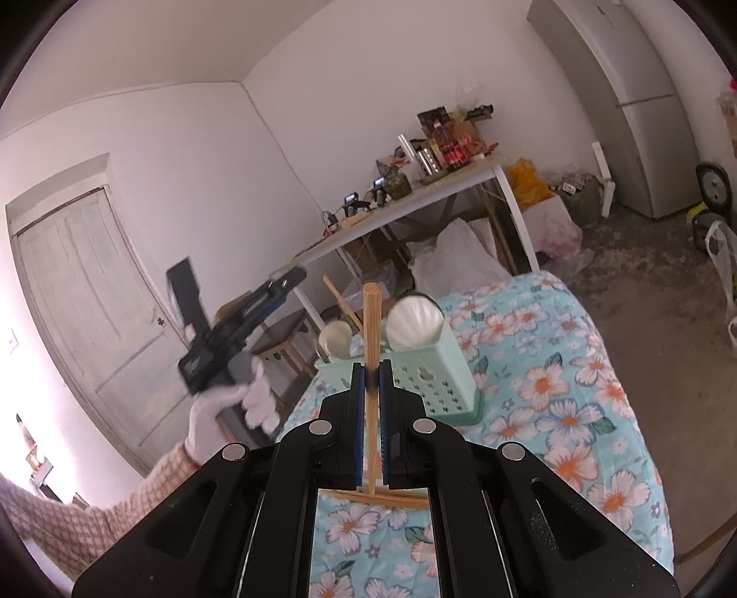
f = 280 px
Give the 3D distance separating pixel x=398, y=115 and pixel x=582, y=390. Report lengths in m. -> 2.22 metres.
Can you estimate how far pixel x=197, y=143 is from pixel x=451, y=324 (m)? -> 2.34 metres.
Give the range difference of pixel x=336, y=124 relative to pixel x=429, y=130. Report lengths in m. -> 0.51 metres.
